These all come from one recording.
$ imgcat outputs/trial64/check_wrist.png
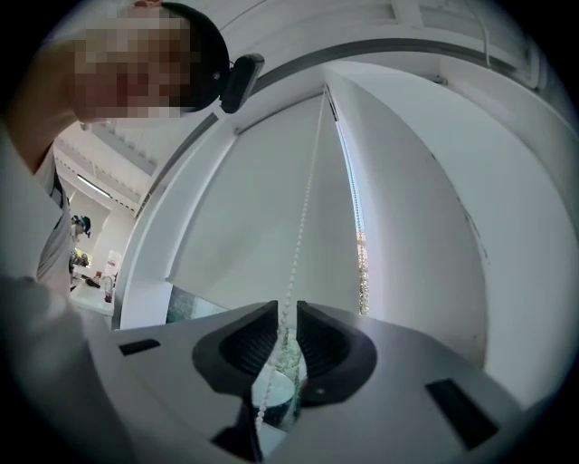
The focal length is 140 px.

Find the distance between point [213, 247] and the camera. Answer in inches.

16.7 inches

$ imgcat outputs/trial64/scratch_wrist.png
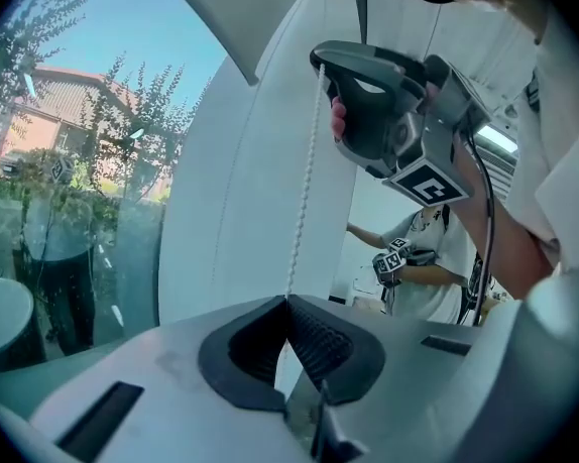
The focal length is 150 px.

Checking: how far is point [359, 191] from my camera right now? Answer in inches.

96.5 inches

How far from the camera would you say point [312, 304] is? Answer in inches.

3.5 inches

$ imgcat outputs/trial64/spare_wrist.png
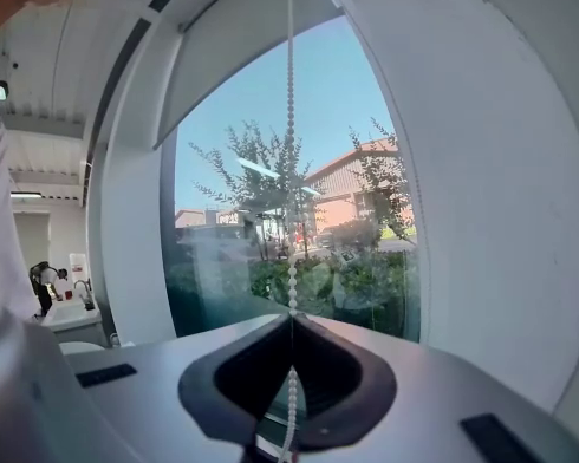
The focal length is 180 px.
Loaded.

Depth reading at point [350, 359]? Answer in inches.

2.6 inches

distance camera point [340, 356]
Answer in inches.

2.8 inches

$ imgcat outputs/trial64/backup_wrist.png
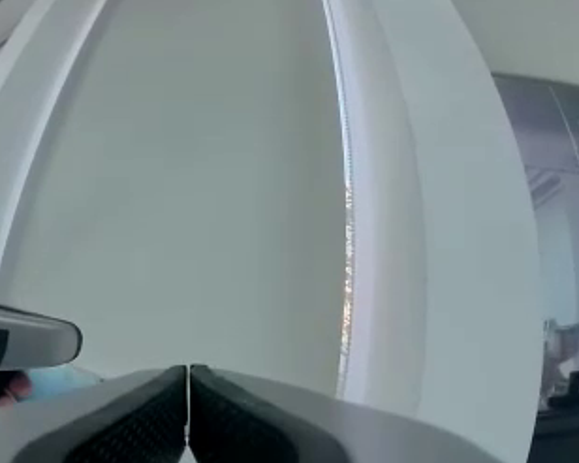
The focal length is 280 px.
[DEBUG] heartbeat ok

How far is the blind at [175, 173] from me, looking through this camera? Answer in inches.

19.5 inches

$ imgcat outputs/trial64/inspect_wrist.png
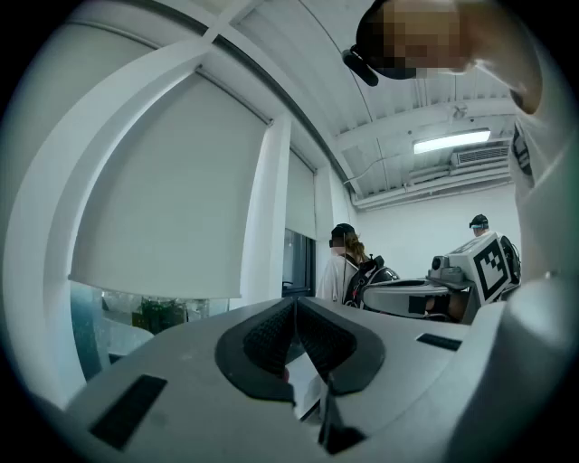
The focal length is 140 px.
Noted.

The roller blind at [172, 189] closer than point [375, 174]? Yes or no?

yes

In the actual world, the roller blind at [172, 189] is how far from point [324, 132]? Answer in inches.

60.3 inches

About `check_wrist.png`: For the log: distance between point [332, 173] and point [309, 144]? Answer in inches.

7.7 inches

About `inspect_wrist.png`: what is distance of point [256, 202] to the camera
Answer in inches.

33.4 inches

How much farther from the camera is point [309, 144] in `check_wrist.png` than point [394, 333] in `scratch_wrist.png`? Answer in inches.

14.9 inches

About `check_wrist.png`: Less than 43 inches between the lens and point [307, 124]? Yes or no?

yes

